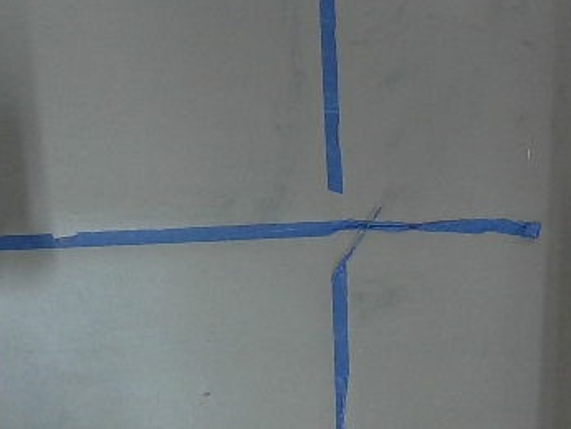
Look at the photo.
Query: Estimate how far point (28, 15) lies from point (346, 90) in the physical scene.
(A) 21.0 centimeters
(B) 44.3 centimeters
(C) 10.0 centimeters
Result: (A)
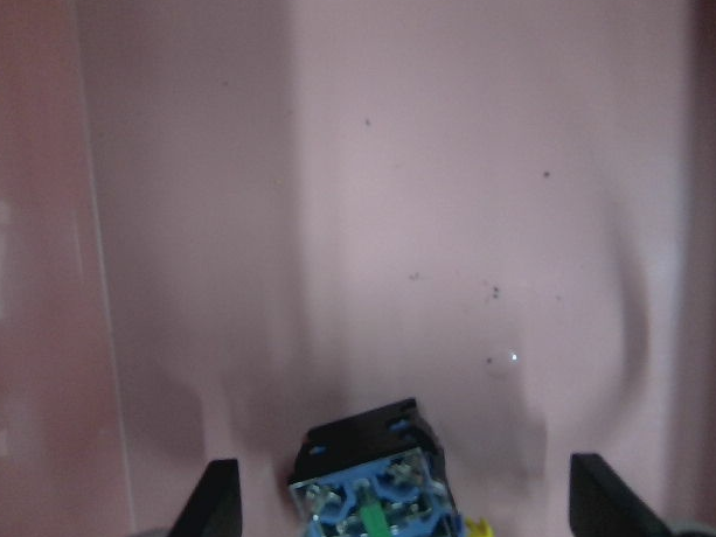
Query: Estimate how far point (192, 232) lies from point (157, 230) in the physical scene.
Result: 1.0 centimeters
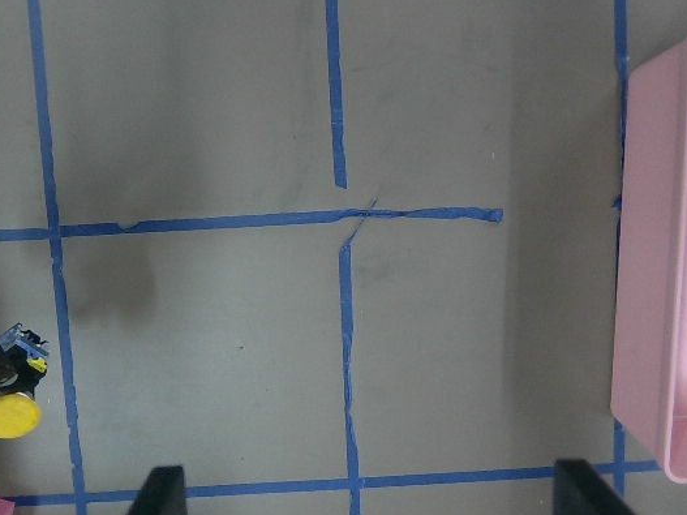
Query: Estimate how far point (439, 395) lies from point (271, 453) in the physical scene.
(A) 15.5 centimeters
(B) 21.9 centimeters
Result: (A)
